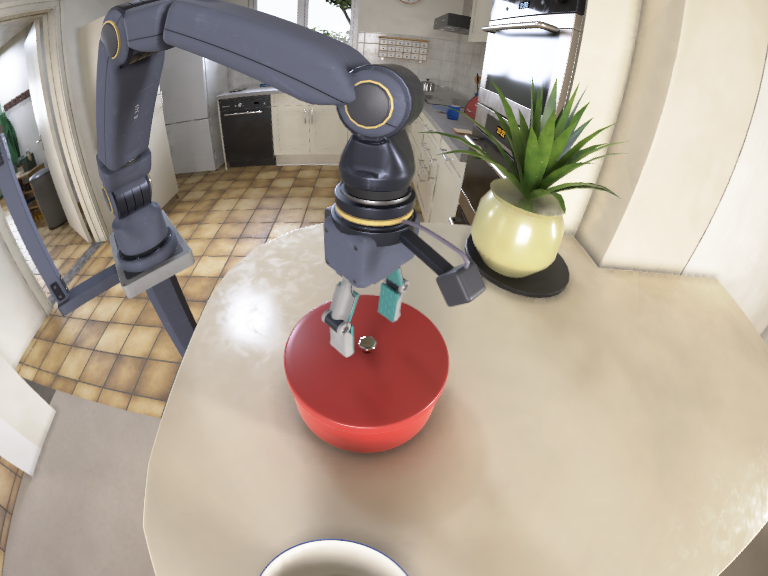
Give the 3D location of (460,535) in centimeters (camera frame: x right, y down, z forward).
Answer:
(8.8, 28.4, 28.9)

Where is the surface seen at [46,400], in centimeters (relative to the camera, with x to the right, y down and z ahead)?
(-195.0, 65.0, 104.9)

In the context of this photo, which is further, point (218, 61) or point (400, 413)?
point (400, 413)

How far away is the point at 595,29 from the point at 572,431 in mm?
822

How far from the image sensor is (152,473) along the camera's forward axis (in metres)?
0.296

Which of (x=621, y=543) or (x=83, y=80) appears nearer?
(x=621, y=543)

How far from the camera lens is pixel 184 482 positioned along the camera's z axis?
29.9cm

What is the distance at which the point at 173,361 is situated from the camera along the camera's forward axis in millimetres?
1430

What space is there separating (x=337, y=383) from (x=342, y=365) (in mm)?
24

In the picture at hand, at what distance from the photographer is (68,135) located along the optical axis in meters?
1.490

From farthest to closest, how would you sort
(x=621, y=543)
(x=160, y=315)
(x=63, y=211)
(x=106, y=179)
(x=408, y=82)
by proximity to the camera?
1. (x=63, y=211)
2. (x=160, y=315)
3. (x=106, y=179)
4. (x=621, y=543)
5. (x=408, y=82)

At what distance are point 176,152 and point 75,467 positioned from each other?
3.398 meters

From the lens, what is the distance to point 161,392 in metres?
1.284

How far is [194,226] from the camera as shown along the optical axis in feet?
7.865

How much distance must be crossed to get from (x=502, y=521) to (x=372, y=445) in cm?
18.9

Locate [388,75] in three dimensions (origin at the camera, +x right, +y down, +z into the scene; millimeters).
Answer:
(3, -128, 166)

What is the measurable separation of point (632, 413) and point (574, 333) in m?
0.192

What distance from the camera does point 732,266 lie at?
74.3 centimetres

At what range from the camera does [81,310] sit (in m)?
1.577

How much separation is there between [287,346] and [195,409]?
179 mm

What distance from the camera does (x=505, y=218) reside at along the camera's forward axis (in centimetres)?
54.4

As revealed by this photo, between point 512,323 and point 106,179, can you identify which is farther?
point 512,323

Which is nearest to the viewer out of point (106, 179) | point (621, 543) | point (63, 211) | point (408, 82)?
point (408, 82)
